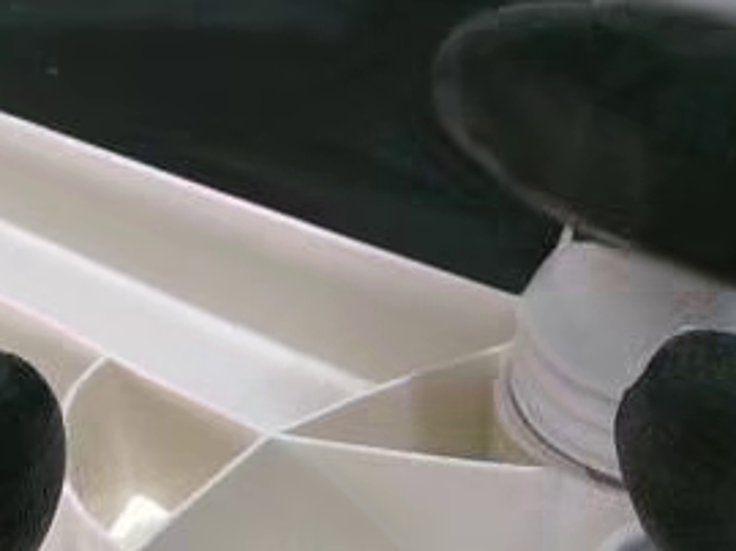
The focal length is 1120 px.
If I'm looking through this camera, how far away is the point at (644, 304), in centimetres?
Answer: 14.2 cm.
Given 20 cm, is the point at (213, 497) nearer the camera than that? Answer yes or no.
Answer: Yes.
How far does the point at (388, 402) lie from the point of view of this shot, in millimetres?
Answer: Estimated at 178 mm.
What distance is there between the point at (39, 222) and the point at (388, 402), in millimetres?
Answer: Estimated: 112 mm.
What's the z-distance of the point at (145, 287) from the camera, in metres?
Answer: Looks like 0.235 m.
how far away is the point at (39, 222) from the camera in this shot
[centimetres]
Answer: Around 25.1 cm.
